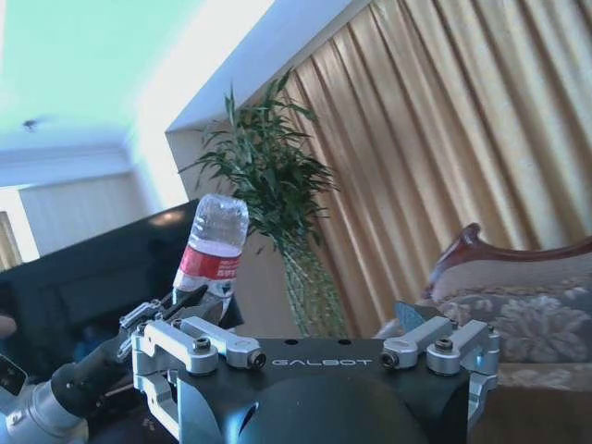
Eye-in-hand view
[request] Which one is closer up, the spot at pixel (144, 103) or the spot at pixel (26, 107)? Tell me briefly.
[reply] I'd say the spot at pixel (26, 107).
[request] whats closer to the camera the spot at pixel (136, 253) or the spot at pixel (43, 181)
Tell me briefly.
[reply] Pretty sure it's the spot at pixel (136, 253).
[request] How far does the spot at pixel (136, 253) sit from the spot at pixel (350, 248)? Round it. Tell me briefly.
[reply] Around 1.6 m.
[request] Estimate depth: the spot at pixel (350, 248). Round it. Tell me briefly.
[reply] Approximately 2.8 m.
[request] The spot at pixel (159, 85) is how far from the camera? Round it. Tell me briefly.
[reply] I'd say 2.6 m.
